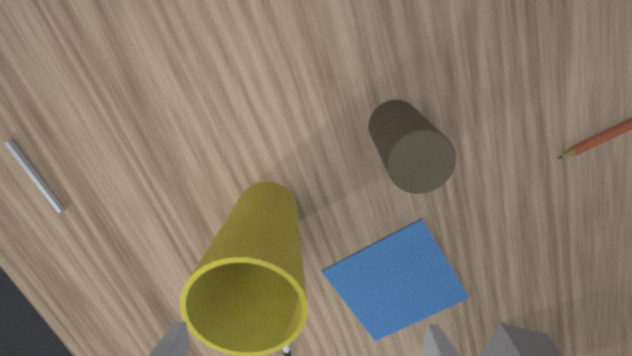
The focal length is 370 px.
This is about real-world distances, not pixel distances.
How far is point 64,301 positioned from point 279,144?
250mm

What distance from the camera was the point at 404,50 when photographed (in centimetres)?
25.4

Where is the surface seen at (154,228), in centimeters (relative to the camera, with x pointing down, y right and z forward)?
(4.2, -13.4, 30.9)

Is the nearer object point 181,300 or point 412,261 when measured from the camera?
point 181,300

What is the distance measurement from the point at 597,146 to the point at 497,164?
76mm

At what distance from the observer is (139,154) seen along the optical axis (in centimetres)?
28.3

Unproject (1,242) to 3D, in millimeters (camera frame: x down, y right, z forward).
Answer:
(54, -264, 313)

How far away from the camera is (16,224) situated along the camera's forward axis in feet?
1.005

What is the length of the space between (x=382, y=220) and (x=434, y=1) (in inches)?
6.47

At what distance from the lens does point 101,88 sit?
263 mm

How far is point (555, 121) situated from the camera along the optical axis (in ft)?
0.904

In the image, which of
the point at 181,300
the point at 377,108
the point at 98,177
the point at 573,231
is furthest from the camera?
the point at 573,231

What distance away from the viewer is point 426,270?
32.6 centimetres

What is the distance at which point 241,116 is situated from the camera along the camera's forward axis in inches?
10.69

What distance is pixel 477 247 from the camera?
0.320 meters

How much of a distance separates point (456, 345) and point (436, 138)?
0.260 metres

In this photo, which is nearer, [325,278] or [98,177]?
[98,177]
